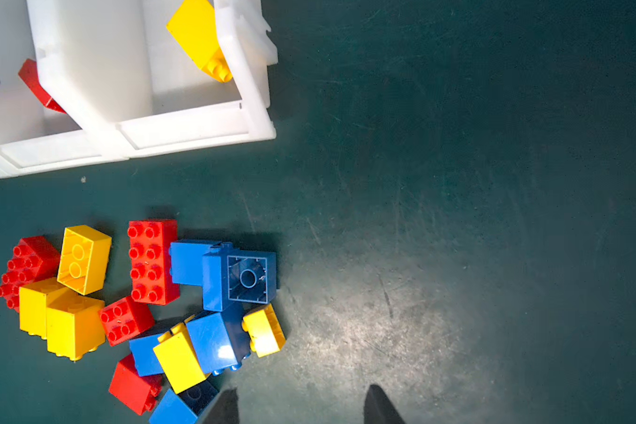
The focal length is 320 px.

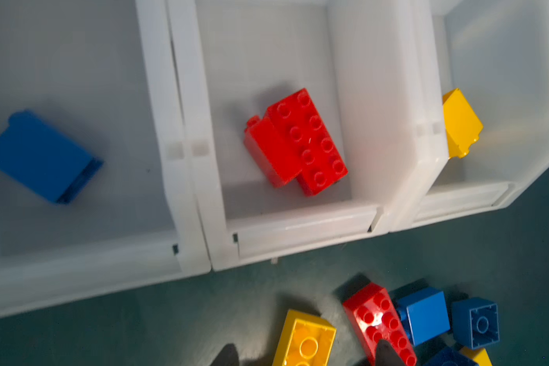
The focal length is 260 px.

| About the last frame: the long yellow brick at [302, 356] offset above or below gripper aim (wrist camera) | Down by 0.084 metres. |
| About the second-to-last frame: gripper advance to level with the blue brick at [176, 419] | 0.100 metres. |
